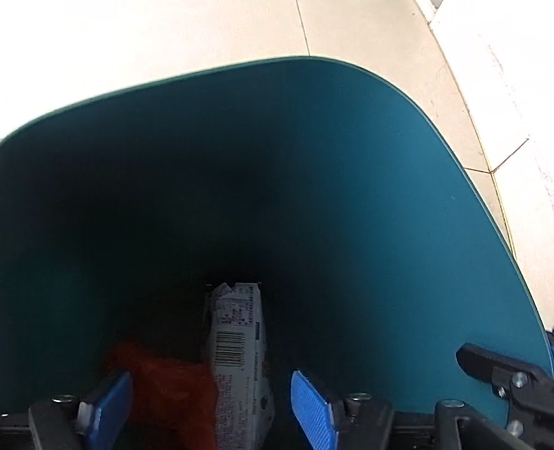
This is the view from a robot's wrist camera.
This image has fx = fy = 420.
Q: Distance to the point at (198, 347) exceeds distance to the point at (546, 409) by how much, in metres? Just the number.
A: 0.273
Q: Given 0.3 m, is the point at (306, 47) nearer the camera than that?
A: Nope.
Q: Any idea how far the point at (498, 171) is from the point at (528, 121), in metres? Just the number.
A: 0.096
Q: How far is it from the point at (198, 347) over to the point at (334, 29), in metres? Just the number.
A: 0.601
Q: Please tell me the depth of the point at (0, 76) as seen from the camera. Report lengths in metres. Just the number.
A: 0.520
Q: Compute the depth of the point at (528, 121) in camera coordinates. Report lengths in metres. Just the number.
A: 0.542
